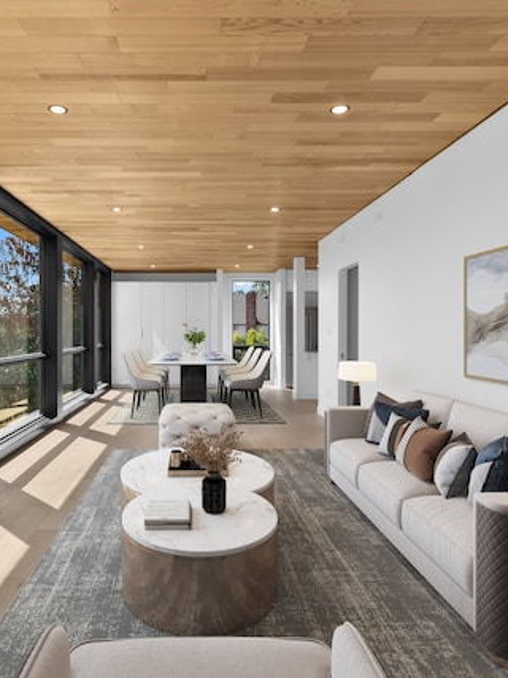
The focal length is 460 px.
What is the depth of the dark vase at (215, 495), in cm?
248.6
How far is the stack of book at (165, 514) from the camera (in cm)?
229.1
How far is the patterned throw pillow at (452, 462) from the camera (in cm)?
264.2
